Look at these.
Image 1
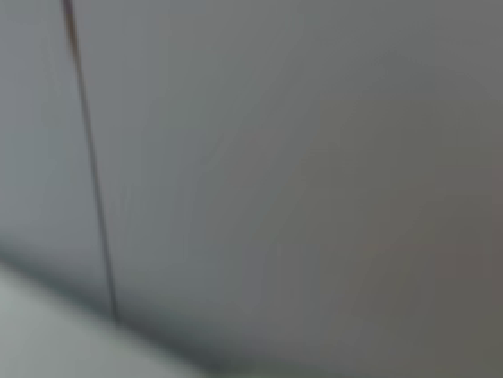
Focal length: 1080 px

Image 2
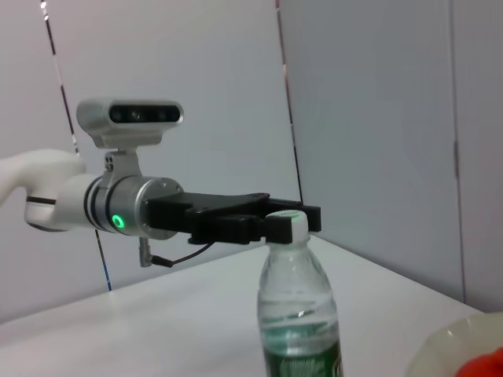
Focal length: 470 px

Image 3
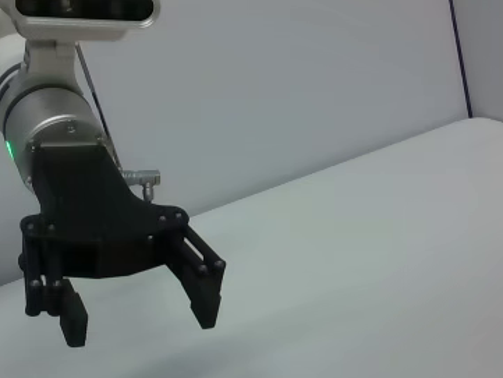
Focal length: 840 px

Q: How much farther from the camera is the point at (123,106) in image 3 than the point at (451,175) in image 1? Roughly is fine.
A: 18 inches
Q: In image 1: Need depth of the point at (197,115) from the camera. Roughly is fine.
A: 20 inches
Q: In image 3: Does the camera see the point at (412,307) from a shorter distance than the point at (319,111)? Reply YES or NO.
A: YES
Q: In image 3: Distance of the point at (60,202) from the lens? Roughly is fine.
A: 18 inches
